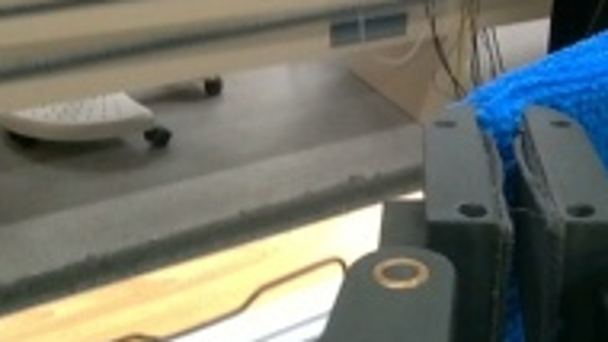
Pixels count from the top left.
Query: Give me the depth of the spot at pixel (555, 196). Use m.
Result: 0.08
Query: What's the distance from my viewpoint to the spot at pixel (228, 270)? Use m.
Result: 0.56
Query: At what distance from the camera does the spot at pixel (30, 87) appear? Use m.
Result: 1.42
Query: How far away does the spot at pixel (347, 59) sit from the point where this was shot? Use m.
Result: 2.36
